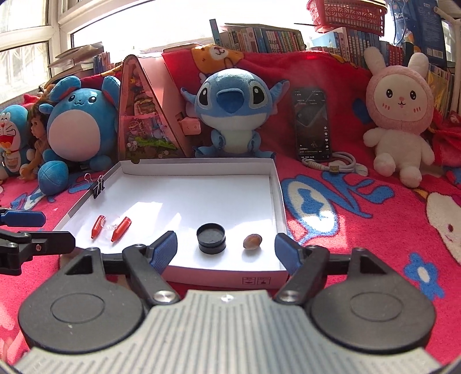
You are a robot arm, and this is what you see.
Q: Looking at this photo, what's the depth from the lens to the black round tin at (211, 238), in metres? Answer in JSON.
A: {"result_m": 0.245}
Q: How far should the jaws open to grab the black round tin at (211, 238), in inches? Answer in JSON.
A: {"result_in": 1.3}
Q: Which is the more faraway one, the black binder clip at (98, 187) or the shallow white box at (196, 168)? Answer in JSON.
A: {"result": "shallow white box"}
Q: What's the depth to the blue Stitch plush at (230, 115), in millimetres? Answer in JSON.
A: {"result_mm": 364}
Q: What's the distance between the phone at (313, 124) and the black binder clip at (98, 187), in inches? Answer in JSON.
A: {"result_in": 17.2}
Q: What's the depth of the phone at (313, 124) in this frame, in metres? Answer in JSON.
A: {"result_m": 0.424}
